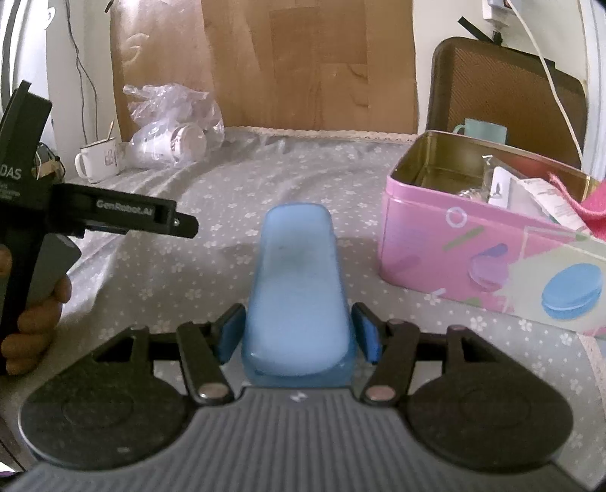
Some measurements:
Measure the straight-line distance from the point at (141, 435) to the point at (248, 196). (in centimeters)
29.8
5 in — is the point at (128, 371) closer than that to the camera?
yes
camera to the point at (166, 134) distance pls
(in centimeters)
47.8
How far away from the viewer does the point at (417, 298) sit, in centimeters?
16.3
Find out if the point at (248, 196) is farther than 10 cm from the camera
yes
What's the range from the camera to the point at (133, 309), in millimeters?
162
